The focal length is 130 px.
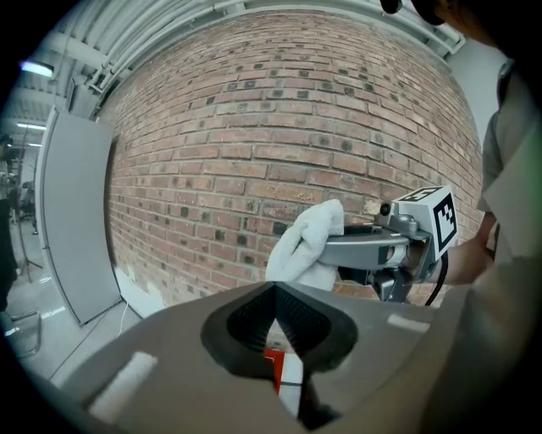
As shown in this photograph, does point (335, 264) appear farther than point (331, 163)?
No

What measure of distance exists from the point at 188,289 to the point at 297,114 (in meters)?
0.841

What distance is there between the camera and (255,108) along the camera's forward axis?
36.5 cm

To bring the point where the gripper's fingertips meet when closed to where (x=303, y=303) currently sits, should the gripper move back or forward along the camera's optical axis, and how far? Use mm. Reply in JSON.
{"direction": "back", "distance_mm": 40}

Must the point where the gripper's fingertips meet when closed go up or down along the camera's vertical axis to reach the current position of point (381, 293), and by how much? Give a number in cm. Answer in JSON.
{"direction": "down", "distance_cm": 4.2}

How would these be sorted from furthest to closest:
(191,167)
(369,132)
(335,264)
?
(191,167) > (369,132) > (335,264)

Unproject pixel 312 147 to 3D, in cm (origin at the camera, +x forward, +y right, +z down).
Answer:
(35.5, 12.2, -21.9)

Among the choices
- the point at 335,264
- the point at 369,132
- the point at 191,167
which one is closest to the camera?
the point at 335,264

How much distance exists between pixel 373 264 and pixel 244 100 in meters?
0.584

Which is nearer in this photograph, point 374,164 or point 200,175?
point 374,164

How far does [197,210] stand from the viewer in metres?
0.440

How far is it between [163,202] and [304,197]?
0.585m

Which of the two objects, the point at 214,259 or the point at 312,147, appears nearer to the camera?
the point at 312,147

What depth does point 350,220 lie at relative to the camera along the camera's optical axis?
36.1 centimetres

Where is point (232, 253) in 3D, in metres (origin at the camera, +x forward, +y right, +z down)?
(0.434, -0.141, 0.126)

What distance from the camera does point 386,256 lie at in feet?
0.331

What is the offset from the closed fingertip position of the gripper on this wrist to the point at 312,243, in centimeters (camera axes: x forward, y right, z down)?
(0.0, 2.8, -3.1)

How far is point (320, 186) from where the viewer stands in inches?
14.42

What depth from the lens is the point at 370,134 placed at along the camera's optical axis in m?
0.316

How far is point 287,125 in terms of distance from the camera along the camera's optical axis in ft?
1.174

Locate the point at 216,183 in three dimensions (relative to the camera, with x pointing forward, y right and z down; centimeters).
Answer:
(41.7, -19.5, -12.1)

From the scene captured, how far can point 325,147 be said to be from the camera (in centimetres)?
34.8

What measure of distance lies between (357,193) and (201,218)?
1.760ft

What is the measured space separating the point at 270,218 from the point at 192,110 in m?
0.575

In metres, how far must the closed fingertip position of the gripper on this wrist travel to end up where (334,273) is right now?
0.061

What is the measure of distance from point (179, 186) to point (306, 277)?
553 mm

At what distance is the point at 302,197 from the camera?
377mm
